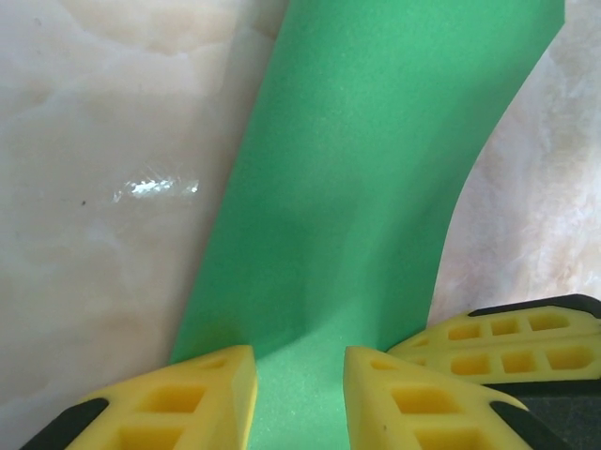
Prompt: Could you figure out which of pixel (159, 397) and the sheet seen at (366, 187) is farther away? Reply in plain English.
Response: Checking pixel (159, 397) against the sheet seen at (366, 187), the farther from the camera turns out to be the sheet seen at (366, 187).

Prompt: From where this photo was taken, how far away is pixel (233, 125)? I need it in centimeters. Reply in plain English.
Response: The z-distance from the camera to pixel (233, 125) is 8.2 centimeters.

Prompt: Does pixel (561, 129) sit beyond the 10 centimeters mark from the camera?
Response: yes

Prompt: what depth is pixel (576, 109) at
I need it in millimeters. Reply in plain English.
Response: From where the picture was taken, pixel (576, 109) is about 181 millimeters away.

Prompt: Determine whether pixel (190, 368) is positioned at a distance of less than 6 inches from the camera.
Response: yes

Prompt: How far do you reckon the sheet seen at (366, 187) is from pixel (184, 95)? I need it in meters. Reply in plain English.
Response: Pixel (184, 95) lies at a distance from the sheet seen at (366, 187) of about 0.054 meters.

